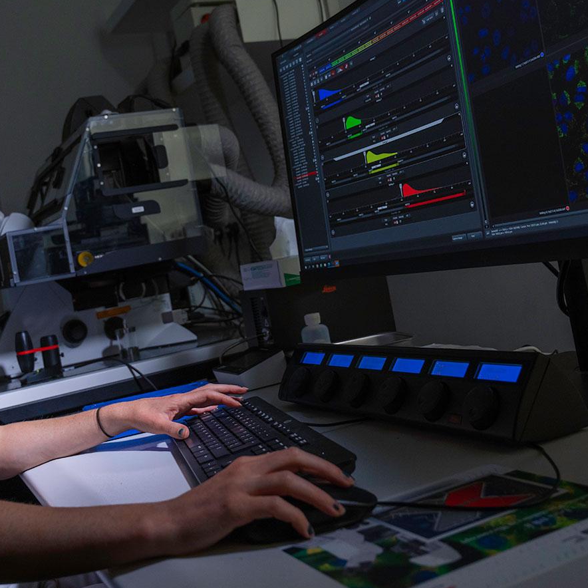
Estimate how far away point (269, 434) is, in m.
0.827
